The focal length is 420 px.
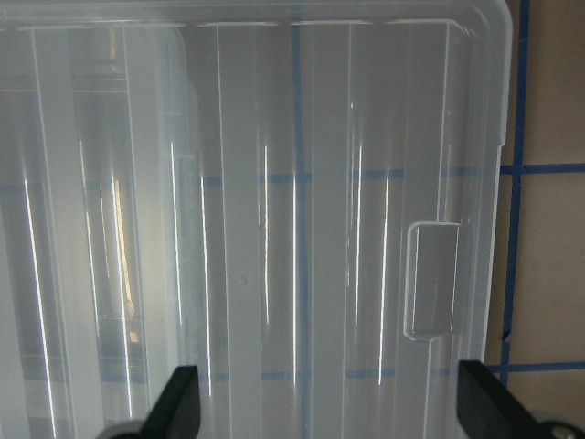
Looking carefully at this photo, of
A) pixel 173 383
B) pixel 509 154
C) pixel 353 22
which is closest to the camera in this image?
pixel 173 383

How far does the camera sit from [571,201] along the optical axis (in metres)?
0.475

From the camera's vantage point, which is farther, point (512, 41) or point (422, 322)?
point (422, 322)

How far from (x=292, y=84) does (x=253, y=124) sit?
59 millimetres

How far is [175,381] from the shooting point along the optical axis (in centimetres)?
13.4

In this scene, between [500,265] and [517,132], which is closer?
[517,132]

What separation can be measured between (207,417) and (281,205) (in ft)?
0.922

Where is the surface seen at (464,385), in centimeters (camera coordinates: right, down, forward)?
(5.6, 5.4, 14.0)

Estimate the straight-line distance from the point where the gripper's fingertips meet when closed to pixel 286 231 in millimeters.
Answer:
324

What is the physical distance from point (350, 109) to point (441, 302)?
0.247 meters

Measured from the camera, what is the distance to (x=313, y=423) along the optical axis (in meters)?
0.530

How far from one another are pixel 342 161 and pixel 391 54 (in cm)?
12.1

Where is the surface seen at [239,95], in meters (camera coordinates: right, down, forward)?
(-0.058, -0.133, 0.450)

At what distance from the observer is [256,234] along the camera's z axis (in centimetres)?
48.0

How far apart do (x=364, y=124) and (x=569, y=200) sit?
0.812 feet

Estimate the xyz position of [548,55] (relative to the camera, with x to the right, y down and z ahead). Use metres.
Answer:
(0.268, -0.174, 0.443)

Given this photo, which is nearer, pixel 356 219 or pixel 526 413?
pixel 526 413

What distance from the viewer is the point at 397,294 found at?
1.628ft

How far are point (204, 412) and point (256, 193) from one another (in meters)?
0.279

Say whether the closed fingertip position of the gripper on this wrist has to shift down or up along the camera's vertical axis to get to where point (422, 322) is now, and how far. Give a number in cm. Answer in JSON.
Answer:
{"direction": "down", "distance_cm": 6.3}

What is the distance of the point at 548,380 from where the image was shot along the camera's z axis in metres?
0.519

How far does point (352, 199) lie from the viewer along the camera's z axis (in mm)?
473

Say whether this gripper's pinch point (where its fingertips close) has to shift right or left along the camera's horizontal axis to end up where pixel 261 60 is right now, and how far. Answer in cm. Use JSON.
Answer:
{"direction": "left", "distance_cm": 4.5}

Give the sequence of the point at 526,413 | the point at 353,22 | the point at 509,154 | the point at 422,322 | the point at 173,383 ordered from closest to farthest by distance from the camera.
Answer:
the point at 526,413 < the point at 173,383 < the point at 353,22 < the point at 509,154 < the point at 422,322

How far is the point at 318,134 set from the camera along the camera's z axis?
45.9 cm

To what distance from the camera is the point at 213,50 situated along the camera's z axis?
0.438 metres

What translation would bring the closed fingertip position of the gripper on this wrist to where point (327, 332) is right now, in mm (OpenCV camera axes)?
(28, 75, 345)
